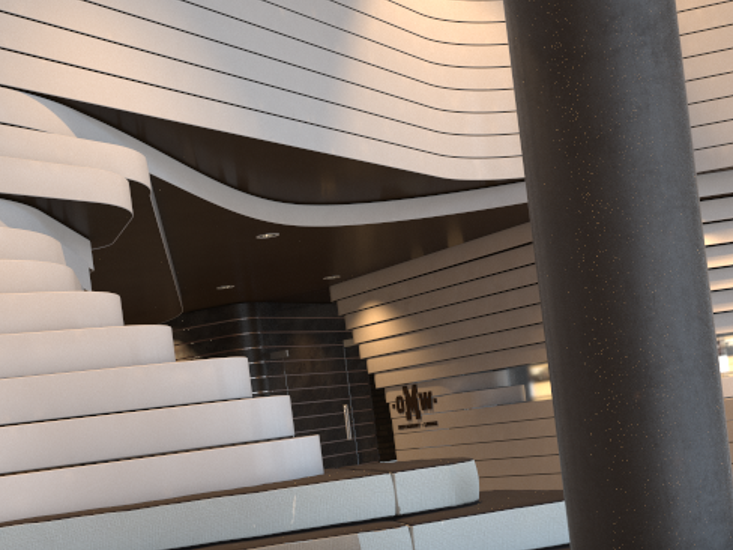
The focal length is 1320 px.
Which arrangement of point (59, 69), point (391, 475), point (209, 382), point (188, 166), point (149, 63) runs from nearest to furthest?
point (391, 475)
point (209, 382)
point (59, 69)
point (149, 63)
point (188, 166)

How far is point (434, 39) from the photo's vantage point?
10.6 m

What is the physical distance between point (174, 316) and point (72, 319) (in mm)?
9361

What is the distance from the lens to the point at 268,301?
53.6 ft

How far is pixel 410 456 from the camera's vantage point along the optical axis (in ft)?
47.8

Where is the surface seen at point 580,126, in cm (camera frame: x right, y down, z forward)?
(46, -31, 294)

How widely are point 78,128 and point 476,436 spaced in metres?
7.62

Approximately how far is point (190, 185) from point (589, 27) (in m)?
5.91

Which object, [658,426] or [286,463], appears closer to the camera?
[658,426]

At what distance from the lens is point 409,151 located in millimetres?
9978

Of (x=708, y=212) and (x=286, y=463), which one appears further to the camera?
(x=708, y=212)

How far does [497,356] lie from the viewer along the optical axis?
521 inches

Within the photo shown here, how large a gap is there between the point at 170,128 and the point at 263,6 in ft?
4.19

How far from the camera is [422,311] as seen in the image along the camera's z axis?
1424cm

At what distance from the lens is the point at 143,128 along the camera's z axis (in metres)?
7.55

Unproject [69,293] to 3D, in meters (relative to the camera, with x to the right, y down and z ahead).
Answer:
(-1.23, 0.08, 5.48)

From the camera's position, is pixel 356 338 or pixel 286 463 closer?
pixel 286 463

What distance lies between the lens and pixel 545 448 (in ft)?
42.0

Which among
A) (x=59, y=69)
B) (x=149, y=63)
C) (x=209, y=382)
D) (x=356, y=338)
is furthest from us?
(x=356, y=338)

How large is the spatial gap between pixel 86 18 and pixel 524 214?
5607 millimetres

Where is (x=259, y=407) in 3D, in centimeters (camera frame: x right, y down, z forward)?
(-43, 53, 529)

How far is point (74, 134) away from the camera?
6.84 metres

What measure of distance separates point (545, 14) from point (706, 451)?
1.01 meters
